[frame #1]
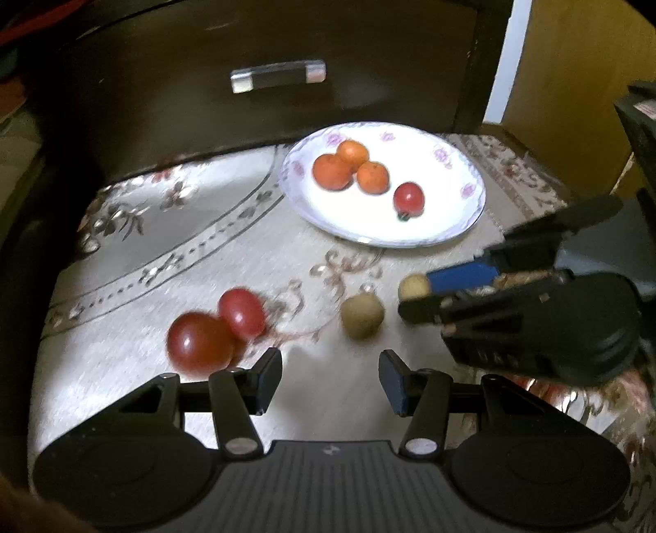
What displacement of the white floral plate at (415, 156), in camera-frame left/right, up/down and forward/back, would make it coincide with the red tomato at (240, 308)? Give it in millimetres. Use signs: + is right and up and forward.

-143, -148, -111

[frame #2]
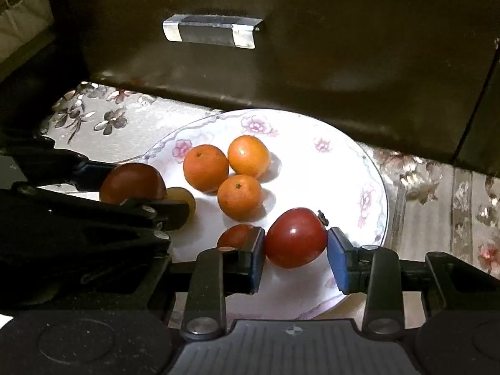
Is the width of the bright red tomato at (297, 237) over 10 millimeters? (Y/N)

Y

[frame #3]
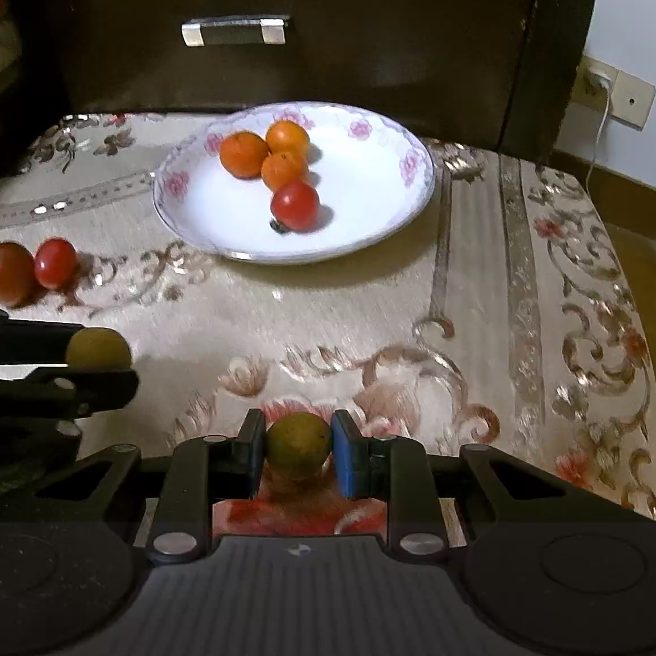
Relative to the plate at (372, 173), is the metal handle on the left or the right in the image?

left

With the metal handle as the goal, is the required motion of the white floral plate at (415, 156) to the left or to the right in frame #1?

left

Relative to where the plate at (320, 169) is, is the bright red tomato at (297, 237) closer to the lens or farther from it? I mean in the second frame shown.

closer

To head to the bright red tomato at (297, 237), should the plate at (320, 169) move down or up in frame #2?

down

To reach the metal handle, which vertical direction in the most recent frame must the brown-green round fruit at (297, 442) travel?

up

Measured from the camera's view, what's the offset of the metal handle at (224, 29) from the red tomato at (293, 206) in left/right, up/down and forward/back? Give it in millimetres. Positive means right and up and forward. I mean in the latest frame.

-56, +162, +33

